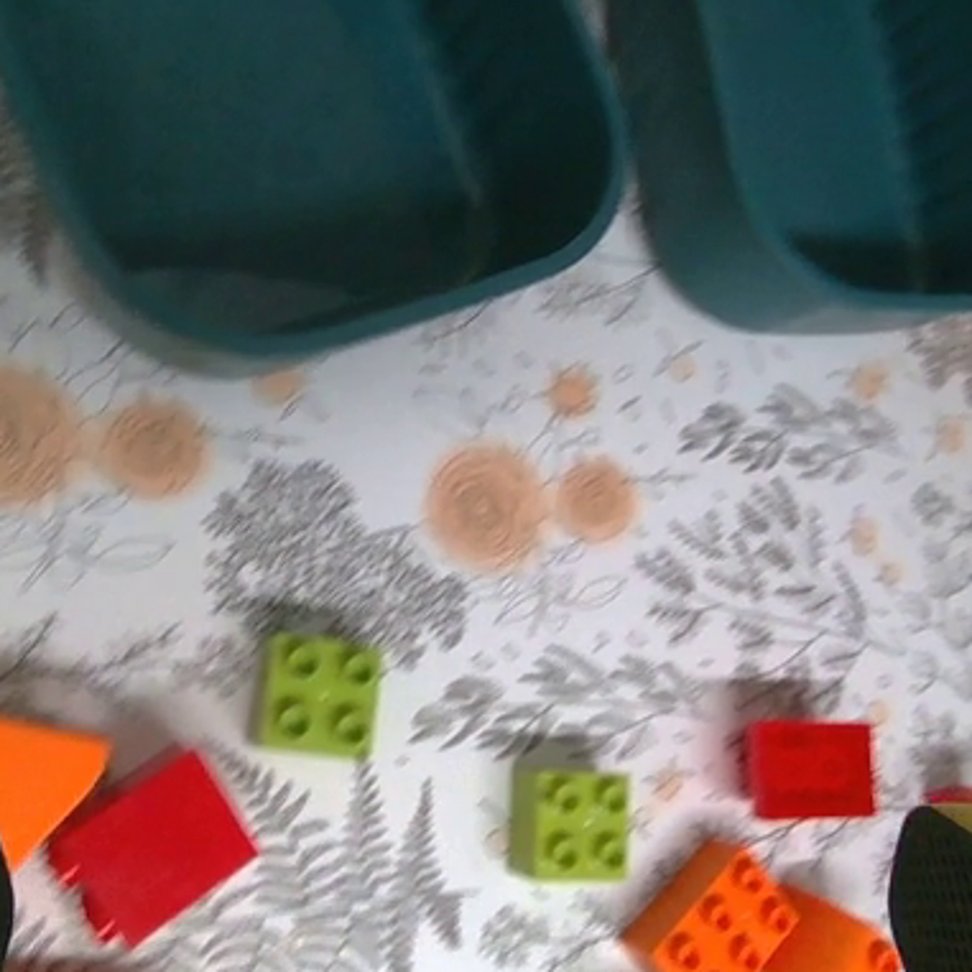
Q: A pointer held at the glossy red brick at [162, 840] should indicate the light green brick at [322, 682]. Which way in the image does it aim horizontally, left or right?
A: right
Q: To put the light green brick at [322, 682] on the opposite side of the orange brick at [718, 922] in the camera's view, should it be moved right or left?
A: right
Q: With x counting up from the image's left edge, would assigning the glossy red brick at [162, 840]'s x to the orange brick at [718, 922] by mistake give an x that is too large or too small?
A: too small
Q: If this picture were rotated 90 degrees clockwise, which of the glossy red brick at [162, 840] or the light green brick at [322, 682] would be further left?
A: the glossy red brick
